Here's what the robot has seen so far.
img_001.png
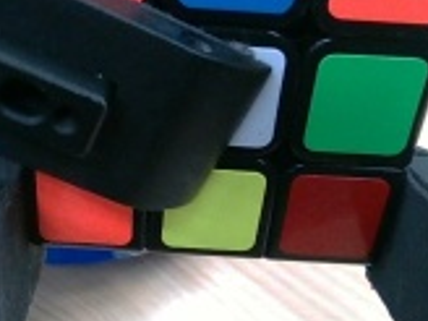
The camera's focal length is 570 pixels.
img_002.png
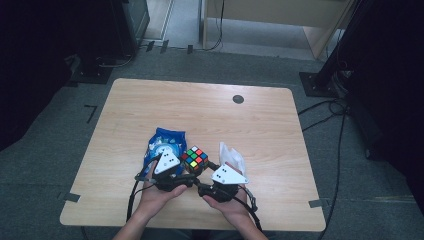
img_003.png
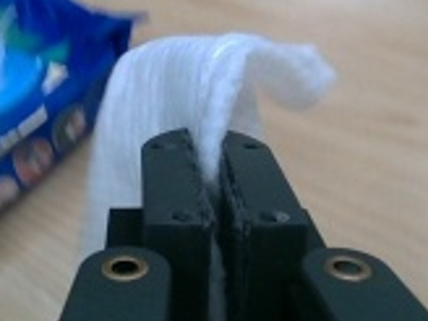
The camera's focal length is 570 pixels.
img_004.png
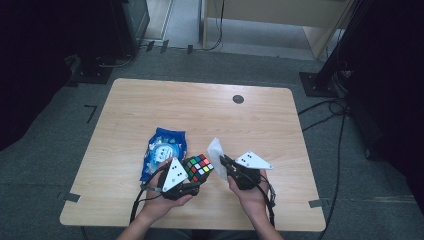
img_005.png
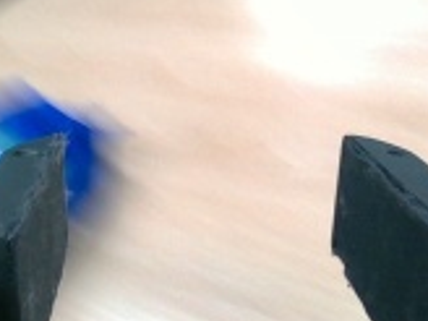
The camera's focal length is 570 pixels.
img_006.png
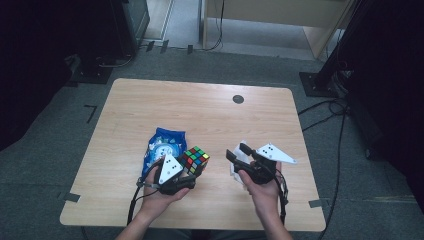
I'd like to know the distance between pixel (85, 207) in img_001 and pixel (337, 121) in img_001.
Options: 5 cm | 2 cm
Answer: 5 cm
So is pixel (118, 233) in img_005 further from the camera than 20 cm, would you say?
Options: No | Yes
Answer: Yes
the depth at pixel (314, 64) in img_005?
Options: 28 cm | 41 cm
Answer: 41 cm
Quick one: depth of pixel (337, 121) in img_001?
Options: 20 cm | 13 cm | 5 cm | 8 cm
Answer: 8 cm
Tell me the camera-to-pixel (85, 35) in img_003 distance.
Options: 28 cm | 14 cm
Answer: 28 cm
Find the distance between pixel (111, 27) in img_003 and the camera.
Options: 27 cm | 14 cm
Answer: 27 cm
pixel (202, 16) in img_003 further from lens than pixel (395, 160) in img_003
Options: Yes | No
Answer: Yes
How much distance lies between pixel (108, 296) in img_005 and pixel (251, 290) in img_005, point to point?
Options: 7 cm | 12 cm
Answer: 7 cm
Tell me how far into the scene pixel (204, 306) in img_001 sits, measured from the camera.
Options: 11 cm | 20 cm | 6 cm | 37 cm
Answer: 20 cm
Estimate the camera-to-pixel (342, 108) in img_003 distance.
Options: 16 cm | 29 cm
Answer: 29 cm
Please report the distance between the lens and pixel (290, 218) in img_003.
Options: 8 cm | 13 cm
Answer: 8 cm
